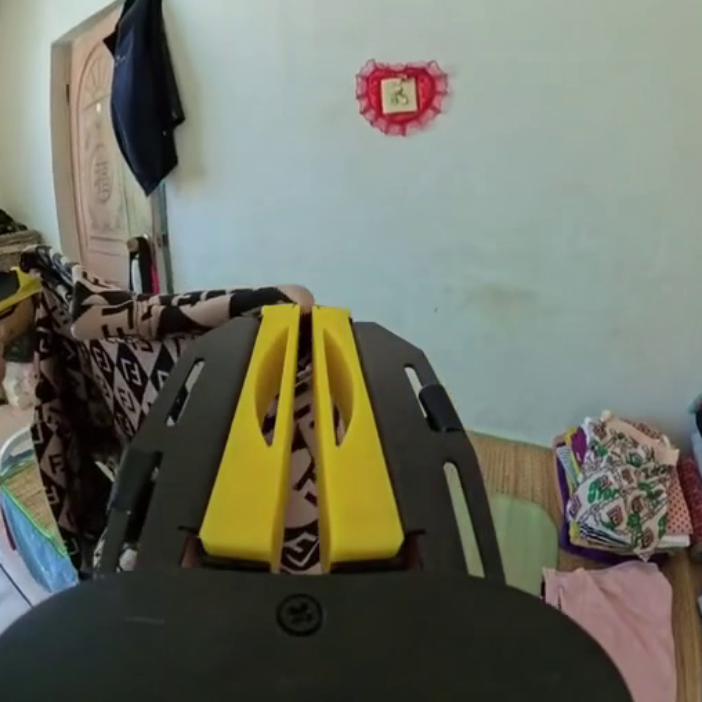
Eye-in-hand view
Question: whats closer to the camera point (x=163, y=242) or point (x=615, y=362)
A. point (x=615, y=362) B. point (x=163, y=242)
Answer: A.

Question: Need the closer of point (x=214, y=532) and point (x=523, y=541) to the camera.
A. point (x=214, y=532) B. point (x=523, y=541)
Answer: A.

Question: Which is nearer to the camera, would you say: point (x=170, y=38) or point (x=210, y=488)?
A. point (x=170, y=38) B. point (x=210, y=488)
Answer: B.

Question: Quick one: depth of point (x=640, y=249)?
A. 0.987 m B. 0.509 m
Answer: A.

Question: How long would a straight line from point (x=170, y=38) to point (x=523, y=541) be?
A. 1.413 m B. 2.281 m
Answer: B.

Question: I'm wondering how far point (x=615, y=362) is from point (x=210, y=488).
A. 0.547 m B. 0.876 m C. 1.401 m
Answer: C.

